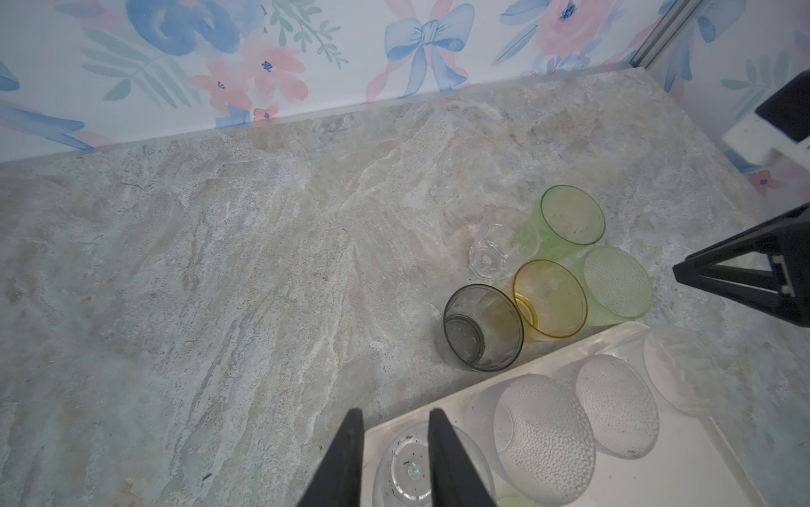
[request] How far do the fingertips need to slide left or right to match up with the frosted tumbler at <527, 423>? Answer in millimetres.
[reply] 95 mm right
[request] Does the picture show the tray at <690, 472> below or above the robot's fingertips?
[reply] below
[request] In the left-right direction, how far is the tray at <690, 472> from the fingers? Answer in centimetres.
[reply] 30.5 cm right
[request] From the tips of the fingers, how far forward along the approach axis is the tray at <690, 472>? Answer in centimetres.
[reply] 10.6 cm
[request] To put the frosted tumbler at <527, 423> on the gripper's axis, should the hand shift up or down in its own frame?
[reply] down
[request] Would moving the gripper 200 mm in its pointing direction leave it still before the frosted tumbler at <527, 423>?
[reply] no
